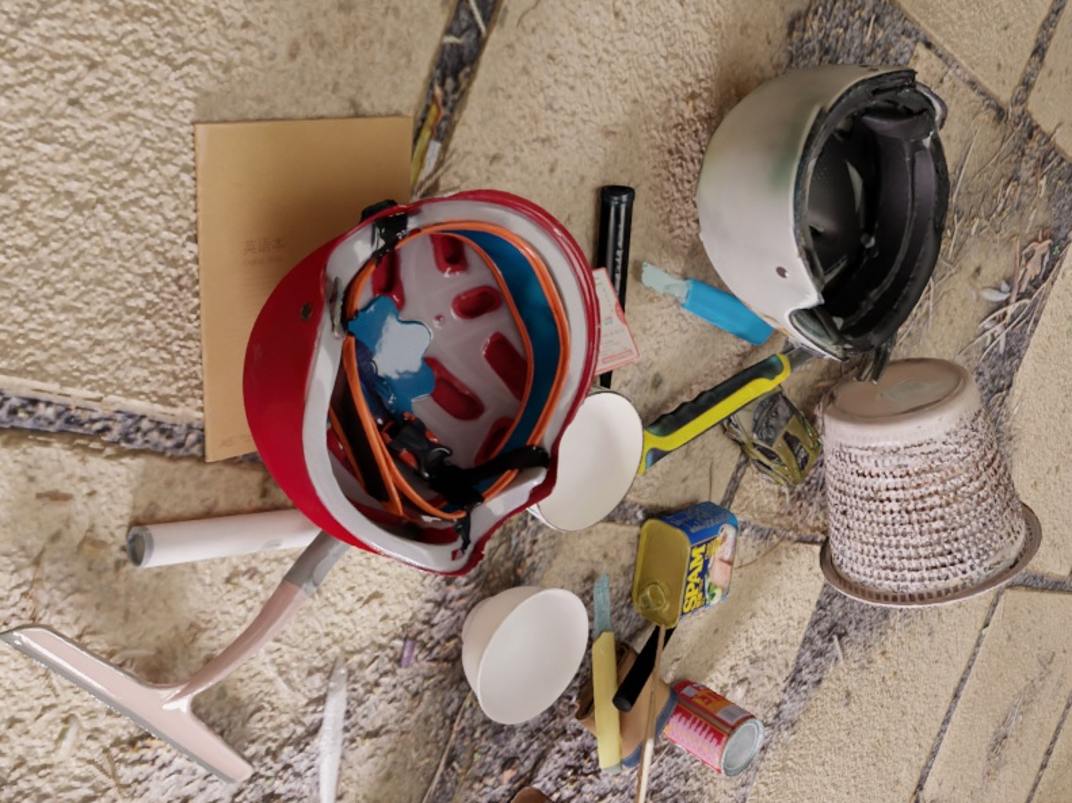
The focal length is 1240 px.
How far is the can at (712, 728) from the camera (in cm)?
124.5
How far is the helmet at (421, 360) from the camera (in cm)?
77.1
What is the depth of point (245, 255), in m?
0.787
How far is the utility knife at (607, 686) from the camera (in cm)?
112.4
